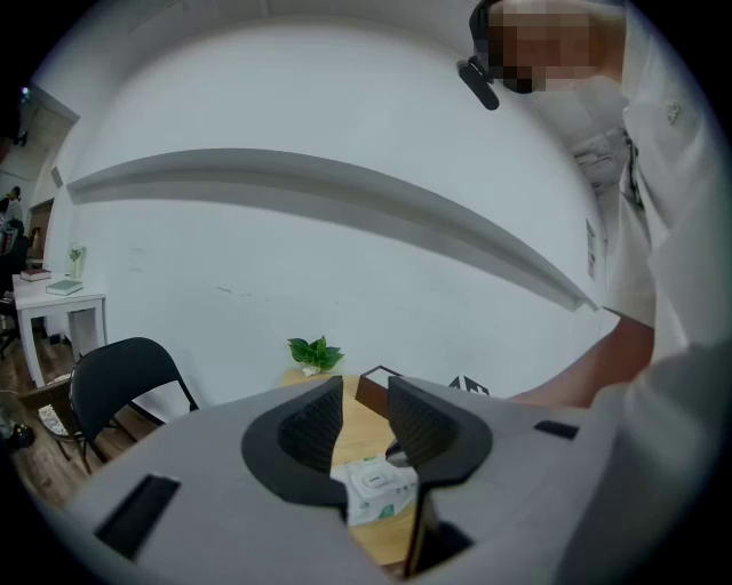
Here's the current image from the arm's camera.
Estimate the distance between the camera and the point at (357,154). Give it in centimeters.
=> Approximately 48.5 centimetres
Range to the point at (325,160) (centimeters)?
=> Approximately 47.8 centimetres
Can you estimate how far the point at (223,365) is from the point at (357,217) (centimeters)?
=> Approximately 85.8 centimetres
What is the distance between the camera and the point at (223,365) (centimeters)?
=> Approximately 59.3 centimetres
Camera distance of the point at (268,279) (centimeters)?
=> Approximately 61.4 centimetres
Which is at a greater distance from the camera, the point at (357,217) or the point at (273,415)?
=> The point at (357,217)
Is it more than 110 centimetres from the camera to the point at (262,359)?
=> No
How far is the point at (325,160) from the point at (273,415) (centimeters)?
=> Approximately 65.0 centimetres
